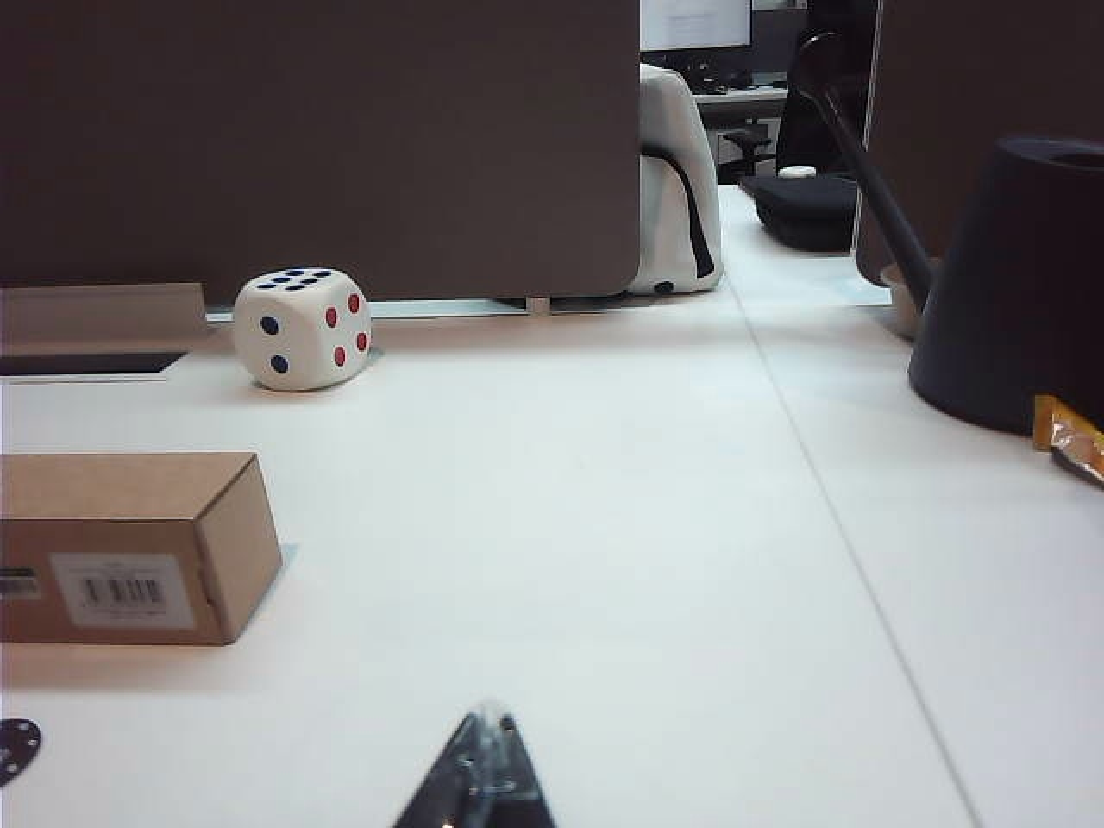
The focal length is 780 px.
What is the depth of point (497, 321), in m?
0.771
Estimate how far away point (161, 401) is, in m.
0.630
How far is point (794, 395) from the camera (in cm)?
57.9
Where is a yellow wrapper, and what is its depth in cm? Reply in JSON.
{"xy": [1070, 440], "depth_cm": 46.8}
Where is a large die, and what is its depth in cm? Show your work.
Position in the image: (302, 326)
Edges: (233, 329), (371, 329)
Size in the image = 371 - 233 = 138 px
Real size ≈ 10.7 cm
Depth = focal length × real size / size in the image = 780 × 10.7 / 138 = 60.5 cm
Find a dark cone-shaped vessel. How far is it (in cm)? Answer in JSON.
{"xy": [1018, 278], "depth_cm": 49.1}
